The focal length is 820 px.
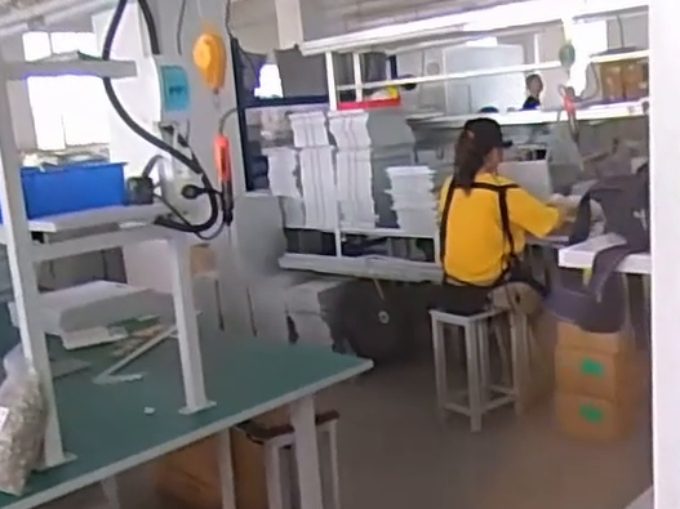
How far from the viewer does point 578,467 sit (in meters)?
2.61

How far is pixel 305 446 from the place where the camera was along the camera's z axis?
6.257 ft

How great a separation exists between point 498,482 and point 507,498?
0.178 feet

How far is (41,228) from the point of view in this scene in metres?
1.39

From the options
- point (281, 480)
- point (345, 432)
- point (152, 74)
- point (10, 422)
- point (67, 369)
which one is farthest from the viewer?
point (345, 432)

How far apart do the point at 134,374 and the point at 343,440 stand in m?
0.73

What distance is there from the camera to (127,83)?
1.53m

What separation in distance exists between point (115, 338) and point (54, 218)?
2.664 ft

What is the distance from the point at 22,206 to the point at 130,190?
0.625 feet

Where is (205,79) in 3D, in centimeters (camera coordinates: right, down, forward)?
(-28.9, -37.9, 177.3)

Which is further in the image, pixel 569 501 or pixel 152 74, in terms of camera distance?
pixel 569 501

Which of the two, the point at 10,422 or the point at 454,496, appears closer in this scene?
the point at 10,422

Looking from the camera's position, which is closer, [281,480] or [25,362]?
[25,362]

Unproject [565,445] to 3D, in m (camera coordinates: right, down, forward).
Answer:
(0.735, 0.622, 2.633)

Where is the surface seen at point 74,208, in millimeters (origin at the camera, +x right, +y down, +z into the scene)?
(-478, -84, 1487)

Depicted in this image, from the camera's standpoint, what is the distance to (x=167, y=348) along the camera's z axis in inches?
80.26

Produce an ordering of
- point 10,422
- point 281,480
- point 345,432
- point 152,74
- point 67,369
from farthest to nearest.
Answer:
point 345,432 > point 281,480 > point 67,369 > point 152,74 > point 10,422

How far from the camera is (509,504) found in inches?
101.17

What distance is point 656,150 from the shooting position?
0.65 metres

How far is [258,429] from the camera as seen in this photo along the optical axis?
2001mm

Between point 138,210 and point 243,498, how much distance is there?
1191mm

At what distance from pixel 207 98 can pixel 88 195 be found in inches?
15.25

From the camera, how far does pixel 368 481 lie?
245.3cm
